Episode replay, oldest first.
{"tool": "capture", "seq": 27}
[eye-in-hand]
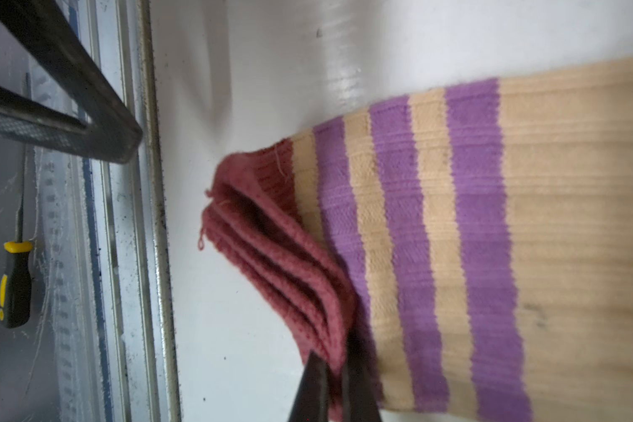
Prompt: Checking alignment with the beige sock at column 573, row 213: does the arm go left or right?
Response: Right.

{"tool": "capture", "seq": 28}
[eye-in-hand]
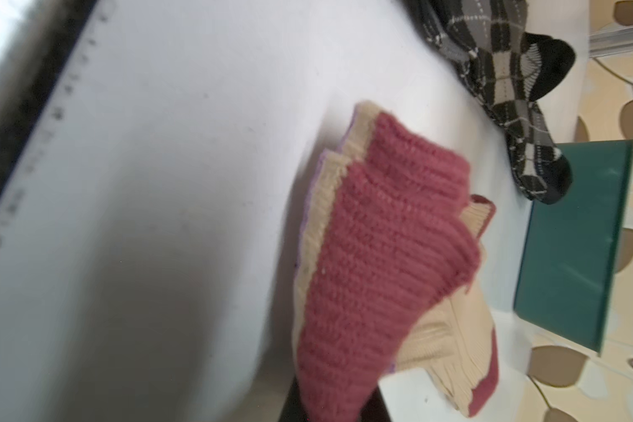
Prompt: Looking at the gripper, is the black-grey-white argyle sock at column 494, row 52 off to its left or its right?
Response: Right.

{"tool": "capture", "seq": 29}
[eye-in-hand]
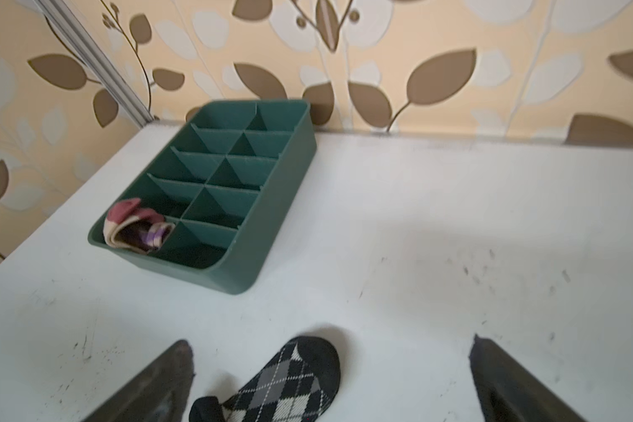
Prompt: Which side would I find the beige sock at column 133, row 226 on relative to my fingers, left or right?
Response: Left.

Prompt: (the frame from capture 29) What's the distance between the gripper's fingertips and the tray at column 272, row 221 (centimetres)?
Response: 31.6 centimetres.

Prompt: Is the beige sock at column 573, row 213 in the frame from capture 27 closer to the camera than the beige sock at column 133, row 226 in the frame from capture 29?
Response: Yes.

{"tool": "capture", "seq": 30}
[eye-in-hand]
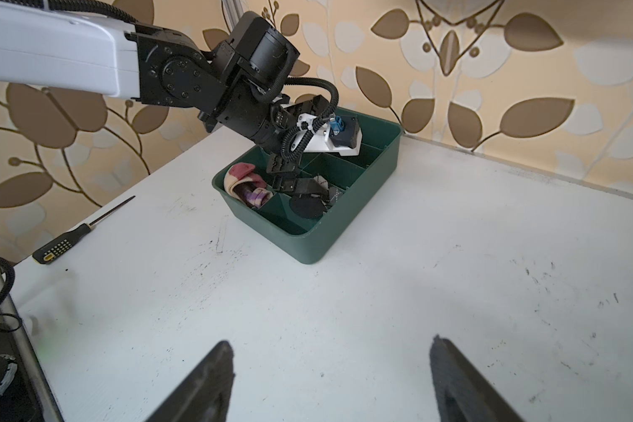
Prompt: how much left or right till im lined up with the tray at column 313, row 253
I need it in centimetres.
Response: Left 2.6 centimetres.

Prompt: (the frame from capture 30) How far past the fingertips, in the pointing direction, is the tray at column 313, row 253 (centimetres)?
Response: 29.1 centimetres.

